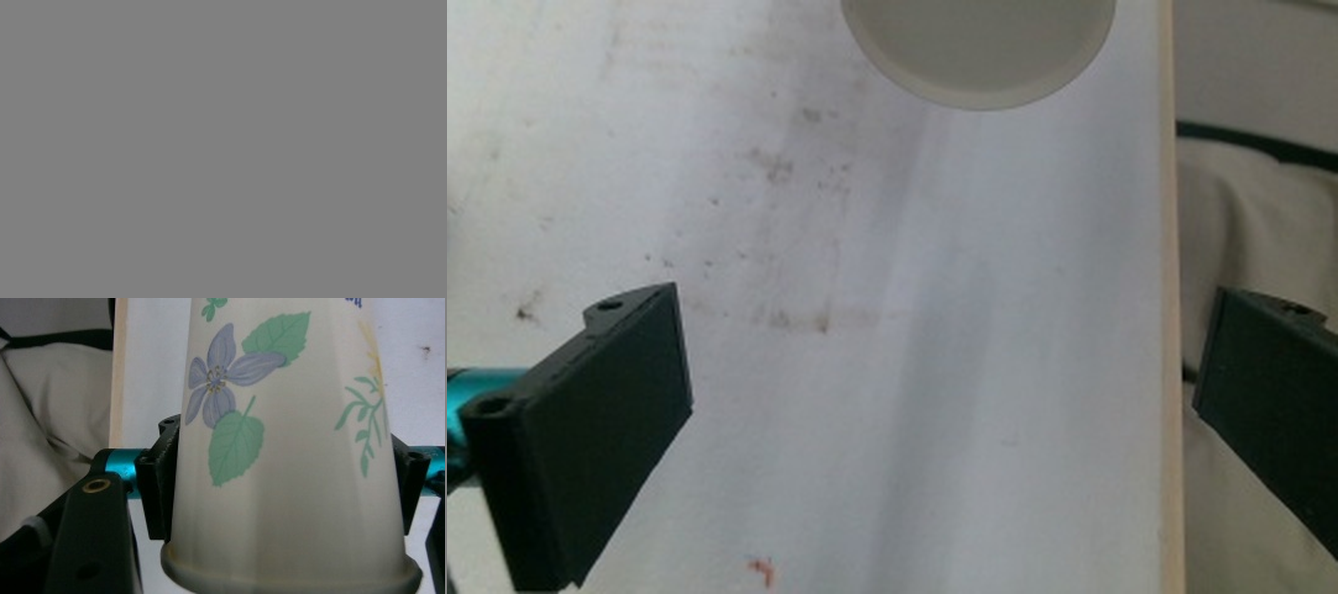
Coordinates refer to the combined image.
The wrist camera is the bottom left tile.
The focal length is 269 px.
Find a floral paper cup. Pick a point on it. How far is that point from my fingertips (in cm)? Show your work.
Where the fingertips would meet: at (268, 466), depth ~ 11.2 cm
Floral paper cup: at (283, 451), depth ~ 6.6 cm
Ahead = object depth - fingertip depth = 6.6 - 11.2 = -4.6 cm
Right of the fingertips ~ 0.0 cm
Down from the fingertips ~ -0.7 cm
Distance = sqrt(ahead**2 + right**2 + down**2) = sqrt((-4.6)**2 + 0.0**2 + (-0.7)**2) = 4.7 cm
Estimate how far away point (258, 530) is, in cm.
6.3
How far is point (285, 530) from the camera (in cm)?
6.2
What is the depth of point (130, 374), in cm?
22.4
